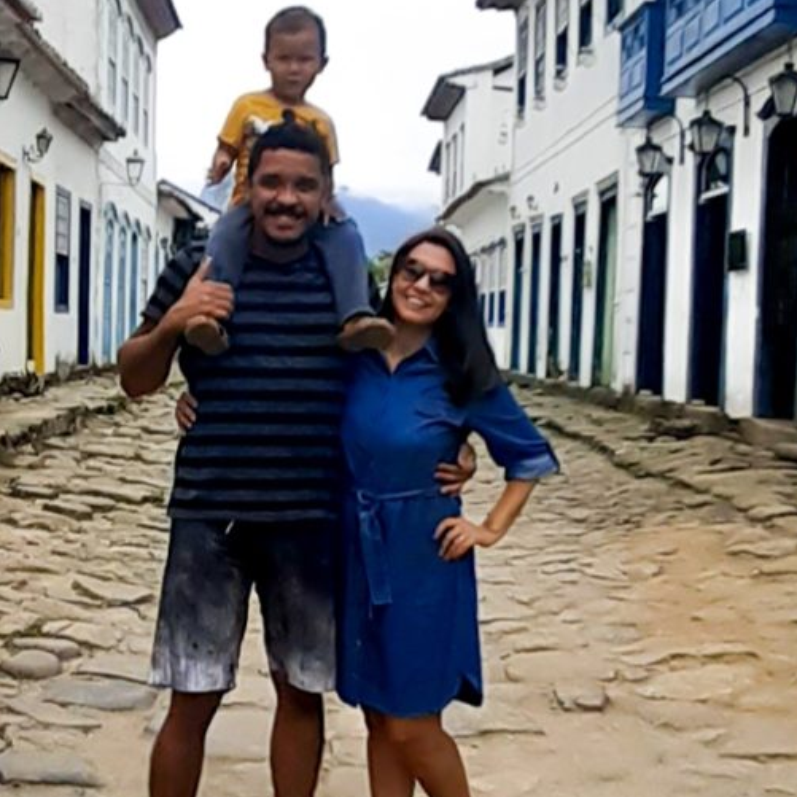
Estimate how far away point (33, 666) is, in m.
5.04
